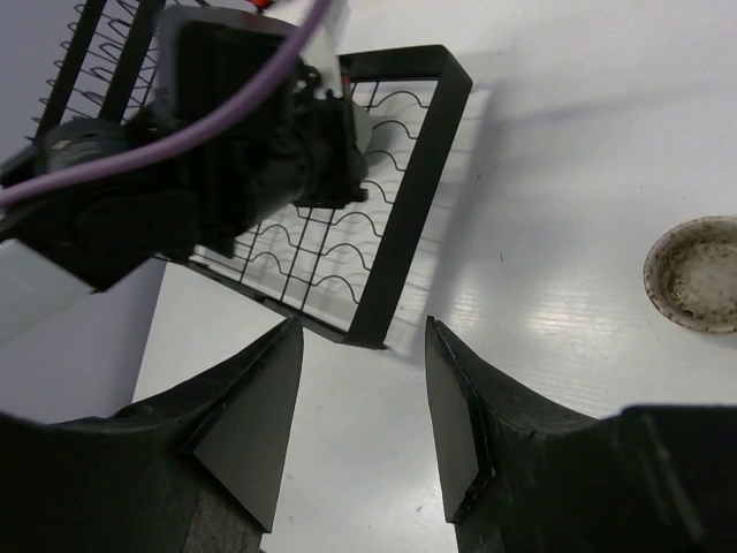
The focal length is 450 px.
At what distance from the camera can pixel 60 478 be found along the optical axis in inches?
1.72

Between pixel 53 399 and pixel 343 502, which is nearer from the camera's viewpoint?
pixel 343 502

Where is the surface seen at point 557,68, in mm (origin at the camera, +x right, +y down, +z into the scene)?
(163, -186, 405)

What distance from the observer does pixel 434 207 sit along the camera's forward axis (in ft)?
1.486

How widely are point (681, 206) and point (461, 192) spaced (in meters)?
0.182

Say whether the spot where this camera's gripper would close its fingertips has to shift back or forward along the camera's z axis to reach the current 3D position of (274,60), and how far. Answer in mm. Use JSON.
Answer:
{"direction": "forward", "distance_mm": 70}

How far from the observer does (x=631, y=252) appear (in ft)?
1.096

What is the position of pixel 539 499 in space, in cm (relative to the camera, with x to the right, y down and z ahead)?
(1.9, 2.7, 5.3)

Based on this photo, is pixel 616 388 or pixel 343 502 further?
pixel 343 502

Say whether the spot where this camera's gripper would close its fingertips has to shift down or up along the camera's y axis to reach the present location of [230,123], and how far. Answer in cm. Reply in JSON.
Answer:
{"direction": "up", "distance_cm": 9.4}

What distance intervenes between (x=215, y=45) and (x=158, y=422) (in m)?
0.200

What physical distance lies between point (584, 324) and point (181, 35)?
319 mm

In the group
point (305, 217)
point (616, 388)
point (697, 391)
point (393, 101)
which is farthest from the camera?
point (305, 217)

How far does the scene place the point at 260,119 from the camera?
0.800 feet

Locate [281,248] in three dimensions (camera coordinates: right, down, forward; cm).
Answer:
(-11.8, -3.1, 55.6)

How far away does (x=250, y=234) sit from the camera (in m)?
0.605

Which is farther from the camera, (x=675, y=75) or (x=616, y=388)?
(x=675, y=75)

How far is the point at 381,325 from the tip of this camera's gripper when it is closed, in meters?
0.270

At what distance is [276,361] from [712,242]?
305 mm

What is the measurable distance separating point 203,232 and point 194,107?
0.243 ft

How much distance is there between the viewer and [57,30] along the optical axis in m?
0.665

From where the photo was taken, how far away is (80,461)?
0.046 meters

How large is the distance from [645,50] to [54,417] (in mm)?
877

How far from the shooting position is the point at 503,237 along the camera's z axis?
400 mm

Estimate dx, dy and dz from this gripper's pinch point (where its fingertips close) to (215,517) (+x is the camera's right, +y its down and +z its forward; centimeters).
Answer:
(-2.2, 2.2, -7.5)

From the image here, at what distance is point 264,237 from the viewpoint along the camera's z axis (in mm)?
585

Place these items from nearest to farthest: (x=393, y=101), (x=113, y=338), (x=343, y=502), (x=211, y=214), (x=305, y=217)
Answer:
(x=211, y=214), (x=343, y=502), (x=393, y=101), (x=305, y=217), (x=113, y=338)
